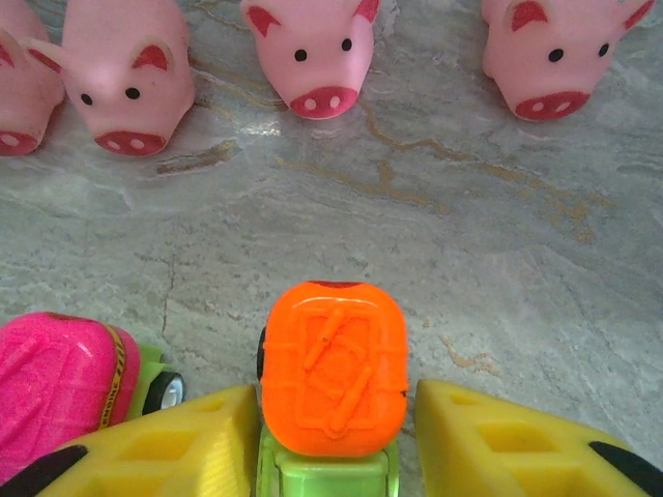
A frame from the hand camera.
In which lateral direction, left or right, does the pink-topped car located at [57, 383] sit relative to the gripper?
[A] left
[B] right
A
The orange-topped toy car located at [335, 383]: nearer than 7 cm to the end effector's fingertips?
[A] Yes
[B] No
A
